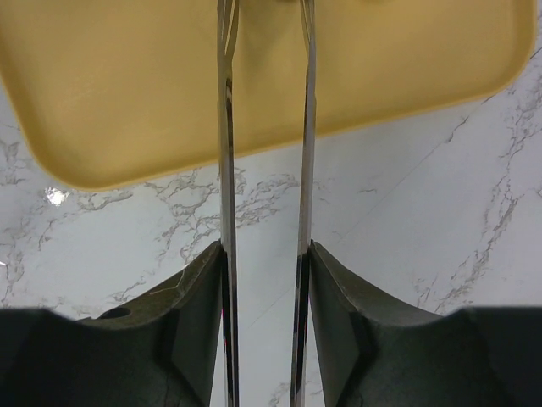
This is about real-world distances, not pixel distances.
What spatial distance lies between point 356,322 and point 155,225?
17.6cm

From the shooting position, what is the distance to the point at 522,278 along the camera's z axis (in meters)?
0.255

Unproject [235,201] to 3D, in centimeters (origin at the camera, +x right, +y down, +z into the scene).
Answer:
(-2.3, -0.2, 21.8)

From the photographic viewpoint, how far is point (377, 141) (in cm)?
21.8

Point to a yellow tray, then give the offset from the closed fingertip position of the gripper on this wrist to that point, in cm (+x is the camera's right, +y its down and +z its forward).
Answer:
[128, 85], offset (-8.1, -9.1, 4.4)

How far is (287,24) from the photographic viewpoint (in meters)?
0.194

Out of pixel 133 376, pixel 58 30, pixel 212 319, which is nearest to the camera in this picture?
pixel 133 376

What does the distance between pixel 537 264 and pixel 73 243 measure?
33.9 centimetres

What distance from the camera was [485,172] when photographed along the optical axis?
0.758 feet

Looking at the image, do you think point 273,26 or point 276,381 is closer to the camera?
point 273,26

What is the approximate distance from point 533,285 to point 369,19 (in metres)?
0.237

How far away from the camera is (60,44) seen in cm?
18.5

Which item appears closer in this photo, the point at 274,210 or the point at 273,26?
the point at 273,26

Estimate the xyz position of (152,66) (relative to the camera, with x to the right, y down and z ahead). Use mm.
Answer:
(-69, -80, 192)

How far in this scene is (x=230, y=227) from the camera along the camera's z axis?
0.721 feet

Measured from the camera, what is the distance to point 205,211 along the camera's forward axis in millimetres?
218

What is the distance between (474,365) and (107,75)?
0.706 ft

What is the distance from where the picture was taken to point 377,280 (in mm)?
243
